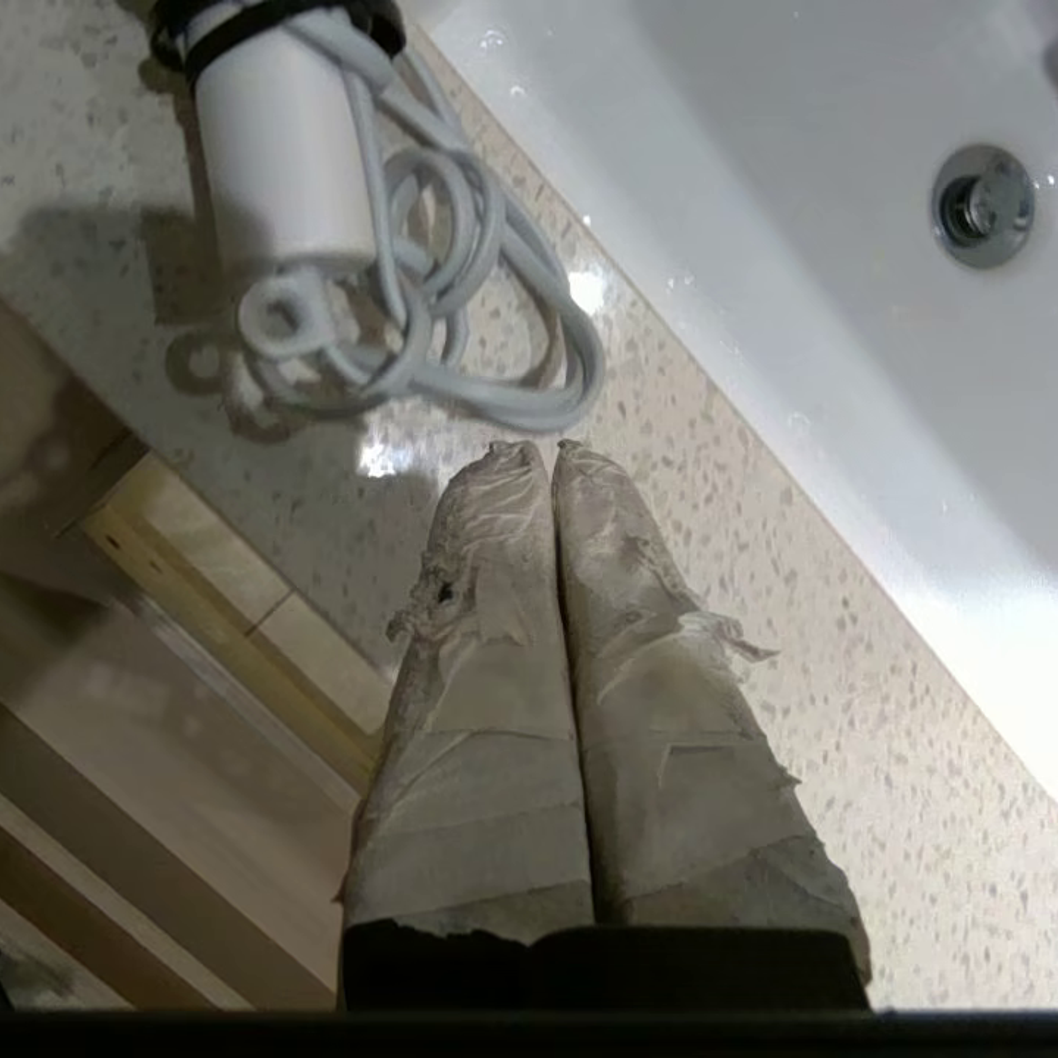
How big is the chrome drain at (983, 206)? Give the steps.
Physical size ≈ 6.2 cm
Endpoints: (983, 144), (983, 269)
Apparent size = 269 - 144 = 125 px
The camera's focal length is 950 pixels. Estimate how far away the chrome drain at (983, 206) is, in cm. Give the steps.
Depth = focal length × physical size / apparent size = 950 × 6.2 / 125 = 47.1 cm
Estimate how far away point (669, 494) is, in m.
0.29
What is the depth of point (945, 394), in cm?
48.7
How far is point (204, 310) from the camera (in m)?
0.26
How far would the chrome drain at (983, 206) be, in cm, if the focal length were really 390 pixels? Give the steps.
Depth = focal length × physical size / apparent size = 390 × 6.2 / 125 = 19.3 cm
